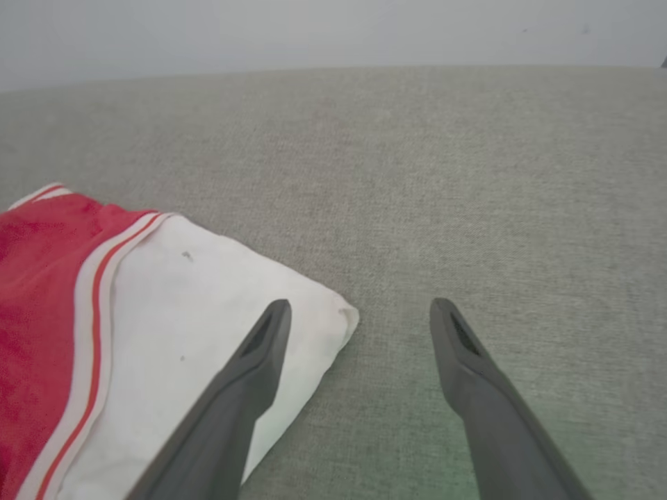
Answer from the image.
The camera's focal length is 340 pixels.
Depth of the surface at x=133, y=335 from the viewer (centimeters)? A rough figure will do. 16
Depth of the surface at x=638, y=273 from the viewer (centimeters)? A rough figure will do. 15
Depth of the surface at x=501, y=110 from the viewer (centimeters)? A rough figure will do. 23
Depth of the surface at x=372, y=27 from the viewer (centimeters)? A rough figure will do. 40
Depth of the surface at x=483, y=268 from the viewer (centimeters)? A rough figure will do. 17
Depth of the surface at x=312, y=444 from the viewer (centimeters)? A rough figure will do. 14
